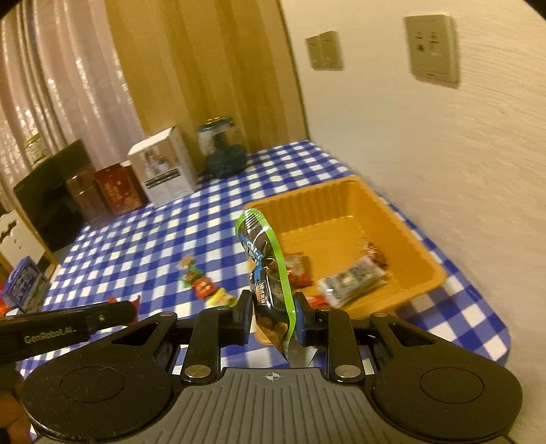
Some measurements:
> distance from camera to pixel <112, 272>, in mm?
506 mm
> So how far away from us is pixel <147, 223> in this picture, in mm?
643 mm
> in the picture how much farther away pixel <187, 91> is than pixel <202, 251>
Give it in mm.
164 mm
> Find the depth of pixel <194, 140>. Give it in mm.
747 mm
